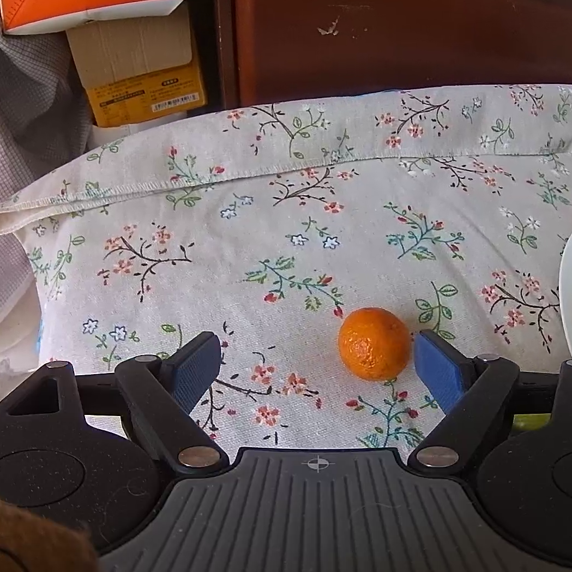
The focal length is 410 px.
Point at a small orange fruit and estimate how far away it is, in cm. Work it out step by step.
Location: (372, 339)
Endpoints: (372, 380), (375, 308)
Apparent size = √((375 - 372)² + (380 - 308)²) = 72 px
Real size ≈ 3.2 cm
Depth = focal length × real size / apparent size = 410 × 3.2 / 72 = 18.2 cm
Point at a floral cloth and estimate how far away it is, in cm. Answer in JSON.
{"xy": [253, 226], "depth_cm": 23.9}
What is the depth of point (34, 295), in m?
0.403
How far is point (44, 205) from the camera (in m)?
0.225
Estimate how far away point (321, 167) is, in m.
0.278
